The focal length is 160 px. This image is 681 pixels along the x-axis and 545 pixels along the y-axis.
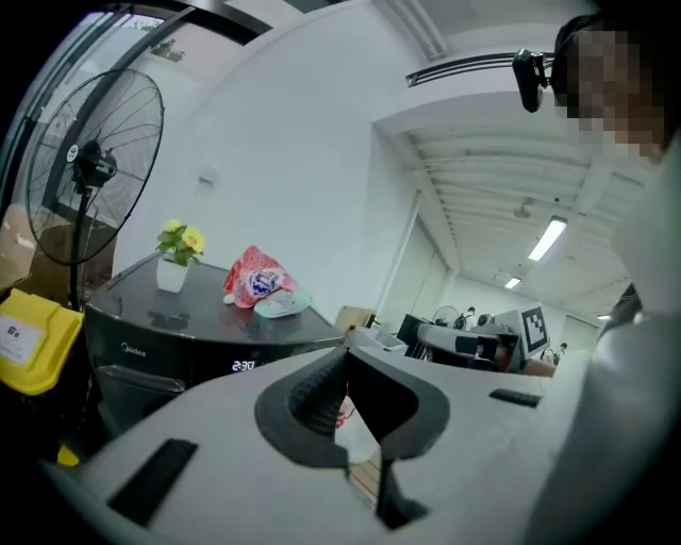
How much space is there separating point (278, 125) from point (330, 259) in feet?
3.39

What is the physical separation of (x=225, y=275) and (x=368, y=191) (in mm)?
1325

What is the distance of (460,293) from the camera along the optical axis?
4183mm

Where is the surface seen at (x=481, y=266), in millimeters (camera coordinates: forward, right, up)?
(3673, 3860, 76)

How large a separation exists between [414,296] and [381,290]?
155.1cm

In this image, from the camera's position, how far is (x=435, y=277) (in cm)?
378.7

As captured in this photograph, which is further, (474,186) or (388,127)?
(474,186)

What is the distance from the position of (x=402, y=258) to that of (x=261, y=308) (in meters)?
2.31

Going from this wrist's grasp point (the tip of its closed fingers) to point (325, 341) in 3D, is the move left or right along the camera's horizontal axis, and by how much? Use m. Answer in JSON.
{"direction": "left", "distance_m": 0.055}

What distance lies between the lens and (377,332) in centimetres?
185.5

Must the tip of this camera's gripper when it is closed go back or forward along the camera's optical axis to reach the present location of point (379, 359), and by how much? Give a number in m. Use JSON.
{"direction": "back", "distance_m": 0.024}

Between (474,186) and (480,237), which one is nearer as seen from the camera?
(474,186)

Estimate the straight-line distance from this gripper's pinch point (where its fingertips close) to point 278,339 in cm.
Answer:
27.0

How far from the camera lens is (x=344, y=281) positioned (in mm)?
1491

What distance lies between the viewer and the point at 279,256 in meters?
1.03

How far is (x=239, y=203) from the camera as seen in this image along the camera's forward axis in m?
0.79

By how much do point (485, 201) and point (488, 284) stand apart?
3.37 metres

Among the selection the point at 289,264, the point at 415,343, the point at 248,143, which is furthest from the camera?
the point at 415,343

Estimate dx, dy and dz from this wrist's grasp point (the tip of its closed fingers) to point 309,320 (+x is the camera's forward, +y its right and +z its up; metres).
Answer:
(0.372, -0.114, -0.108)

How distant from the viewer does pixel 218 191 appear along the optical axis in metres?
0.69

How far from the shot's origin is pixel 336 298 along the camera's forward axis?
148.6 cm

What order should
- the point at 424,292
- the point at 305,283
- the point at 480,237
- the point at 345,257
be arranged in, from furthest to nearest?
1. the point at 424,292
2. the point at 480,237
3. the point at 345,257
4. the point at 305,283

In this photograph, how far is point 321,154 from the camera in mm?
1007

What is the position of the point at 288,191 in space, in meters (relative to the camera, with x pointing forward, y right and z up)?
(0.949, -0.350, 0.506)

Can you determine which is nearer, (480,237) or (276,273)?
(276,273)

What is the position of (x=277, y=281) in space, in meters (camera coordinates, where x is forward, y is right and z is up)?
(0.394, -0.169, -0.031)

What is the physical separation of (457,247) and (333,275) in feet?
12.03
